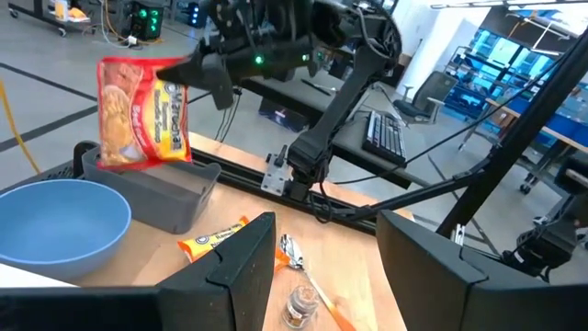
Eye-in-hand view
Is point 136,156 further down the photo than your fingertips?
no

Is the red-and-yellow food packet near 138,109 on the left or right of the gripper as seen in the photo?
left

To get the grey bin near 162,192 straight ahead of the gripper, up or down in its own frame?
down

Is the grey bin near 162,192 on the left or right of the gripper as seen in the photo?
left

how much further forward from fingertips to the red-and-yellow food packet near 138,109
29.1 cm

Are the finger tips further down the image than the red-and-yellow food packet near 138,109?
yes

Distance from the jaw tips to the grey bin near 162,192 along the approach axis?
32.4 cm

